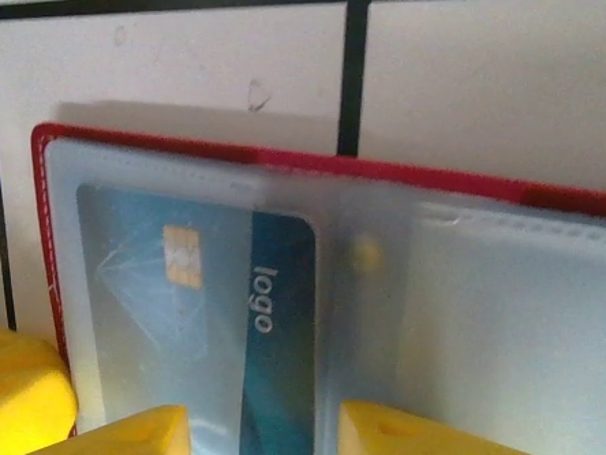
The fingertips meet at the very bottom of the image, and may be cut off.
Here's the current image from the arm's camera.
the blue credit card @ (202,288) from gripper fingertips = 27 mm.
